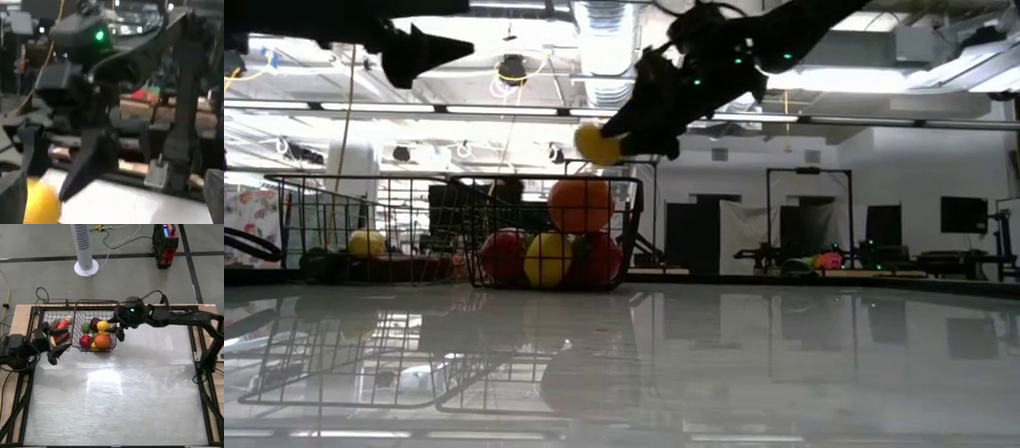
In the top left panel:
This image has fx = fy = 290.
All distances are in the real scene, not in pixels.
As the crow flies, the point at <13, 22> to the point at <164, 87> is 3.70 m.
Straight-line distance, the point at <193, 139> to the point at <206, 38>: 0.23 m.
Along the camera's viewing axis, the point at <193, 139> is 0.71 m out.
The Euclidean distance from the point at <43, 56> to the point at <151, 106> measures 2.81 m.
